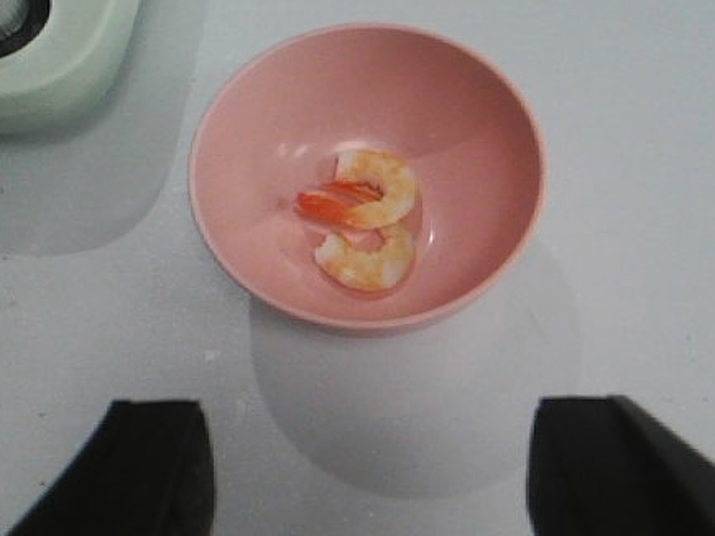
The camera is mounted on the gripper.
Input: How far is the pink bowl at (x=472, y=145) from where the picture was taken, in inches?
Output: ~13.4 in.
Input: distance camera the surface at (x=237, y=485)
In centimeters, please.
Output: ~31.2 cm.
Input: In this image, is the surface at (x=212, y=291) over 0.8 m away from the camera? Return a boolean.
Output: False
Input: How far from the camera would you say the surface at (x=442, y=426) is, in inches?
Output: ~12.6 in.
